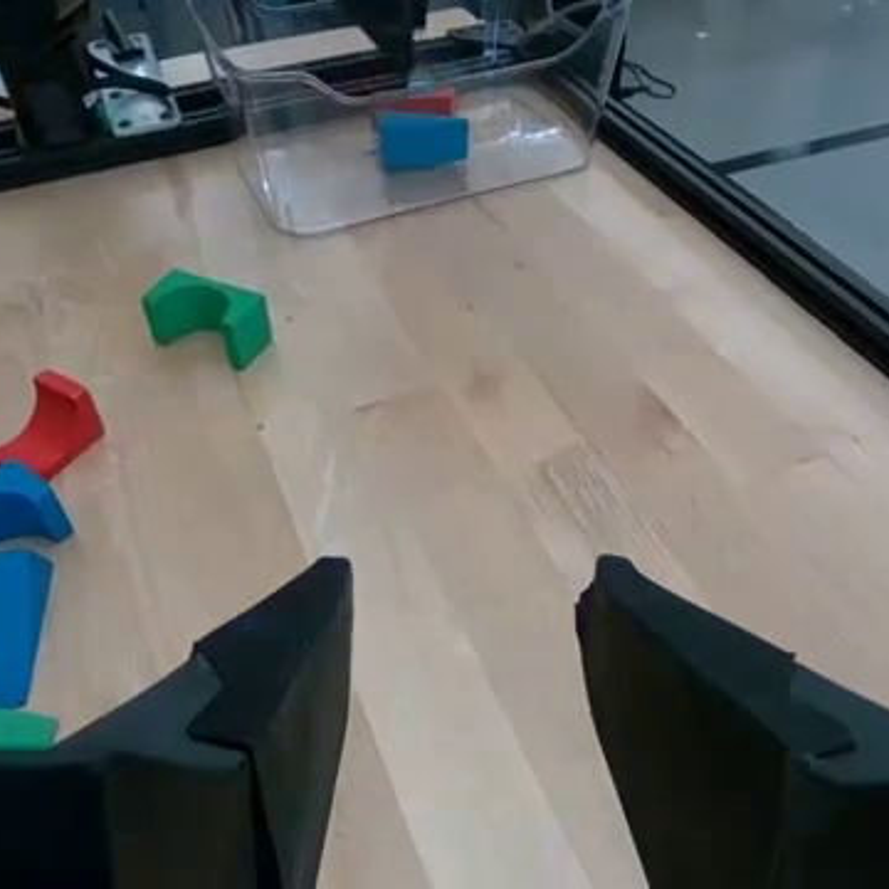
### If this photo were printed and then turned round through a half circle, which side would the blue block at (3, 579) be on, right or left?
Right.

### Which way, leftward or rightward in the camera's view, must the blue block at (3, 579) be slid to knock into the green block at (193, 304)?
Rightward.

